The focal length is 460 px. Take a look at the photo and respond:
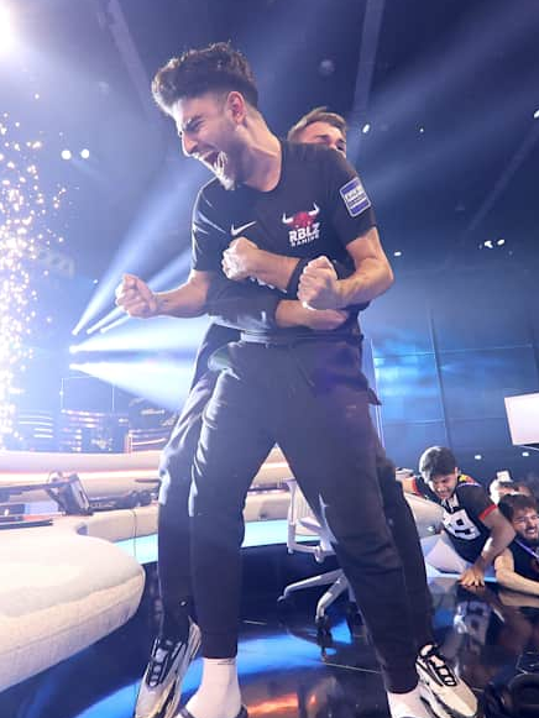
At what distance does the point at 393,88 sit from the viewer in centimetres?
499

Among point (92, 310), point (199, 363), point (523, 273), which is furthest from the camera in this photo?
point (523, 273)

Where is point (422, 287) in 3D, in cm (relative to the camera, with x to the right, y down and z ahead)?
(343, -161, 1031)

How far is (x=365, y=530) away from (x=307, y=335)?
45cm

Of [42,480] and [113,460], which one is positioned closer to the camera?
[42,480]

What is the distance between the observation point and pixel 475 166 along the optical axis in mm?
6589

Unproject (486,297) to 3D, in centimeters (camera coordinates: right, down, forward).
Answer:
(475, -135, 1005)

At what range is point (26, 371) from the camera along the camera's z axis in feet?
24.2

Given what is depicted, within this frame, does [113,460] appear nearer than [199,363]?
No

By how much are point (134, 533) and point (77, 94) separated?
436cm

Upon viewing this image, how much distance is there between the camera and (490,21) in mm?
4234

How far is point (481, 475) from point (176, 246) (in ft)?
24.0

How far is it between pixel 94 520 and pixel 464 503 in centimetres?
202

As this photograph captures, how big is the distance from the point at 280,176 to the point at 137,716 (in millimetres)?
1366

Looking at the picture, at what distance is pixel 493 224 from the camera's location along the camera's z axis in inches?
332

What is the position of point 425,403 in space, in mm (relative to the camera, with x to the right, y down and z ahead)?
(3229, 919, 9462)

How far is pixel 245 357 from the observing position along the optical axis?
113 centimetres

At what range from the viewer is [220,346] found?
53.6 inches

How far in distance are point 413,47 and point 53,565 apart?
522 centimetres

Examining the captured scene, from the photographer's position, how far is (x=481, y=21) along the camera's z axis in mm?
4226

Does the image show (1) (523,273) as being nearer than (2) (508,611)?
No

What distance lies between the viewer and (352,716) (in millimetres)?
1141

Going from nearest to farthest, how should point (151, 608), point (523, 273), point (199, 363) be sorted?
point (199, 363)
point (151, 608)
point (523, 273)
